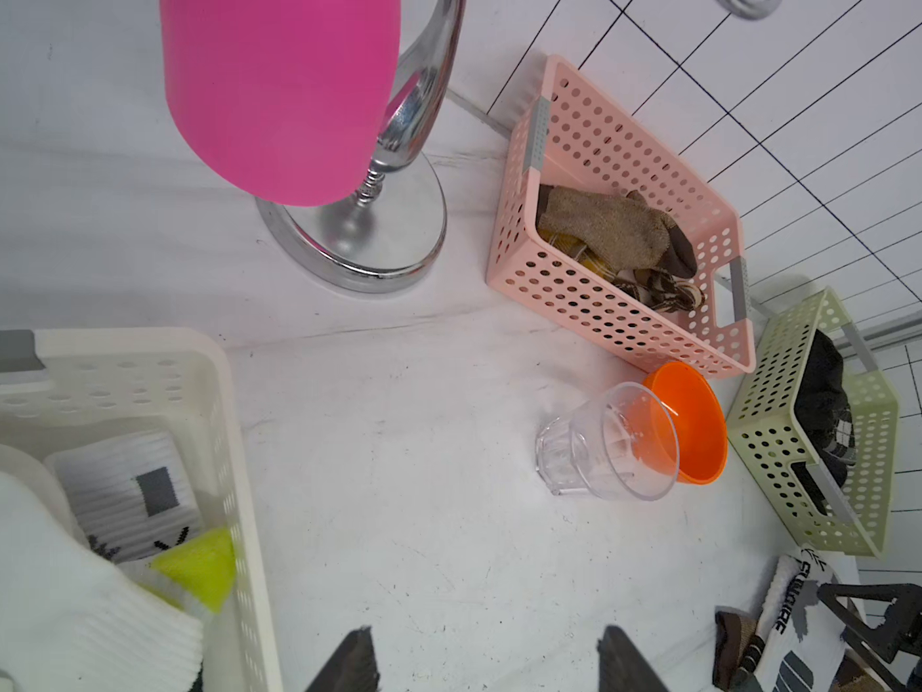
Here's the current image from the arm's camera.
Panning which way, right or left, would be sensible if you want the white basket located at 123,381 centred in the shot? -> Left.
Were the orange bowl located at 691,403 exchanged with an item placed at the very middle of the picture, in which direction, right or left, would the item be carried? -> Right.
